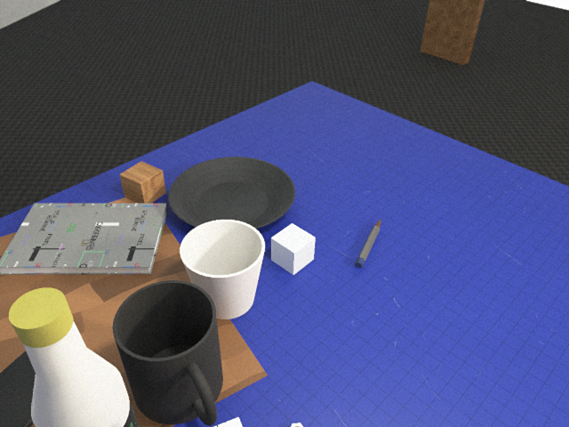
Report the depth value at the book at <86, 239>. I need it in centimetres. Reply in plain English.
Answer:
The distance between the lens and the book at <86, 239> is 64.4 cm.
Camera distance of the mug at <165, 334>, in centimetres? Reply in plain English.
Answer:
The mug at <165, 334> has a depth from the camera of 51.2 cm.
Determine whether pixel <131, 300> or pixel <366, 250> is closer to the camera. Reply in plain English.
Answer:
Of pixel <131, 300> and pixel <366, 250>, the lower depth value goes to pixel <131, 300>.
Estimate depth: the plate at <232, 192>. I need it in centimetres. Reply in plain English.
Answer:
From the lens, the plate at <232, 192> is about 74.5 cm away.
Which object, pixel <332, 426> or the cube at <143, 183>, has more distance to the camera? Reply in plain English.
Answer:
Of pixel <332, 426> and the cube at <143, 183>, the more distant from the viewpoint is the cube at <143, 183>.
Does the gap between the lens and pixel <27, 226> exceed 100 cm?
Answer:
No
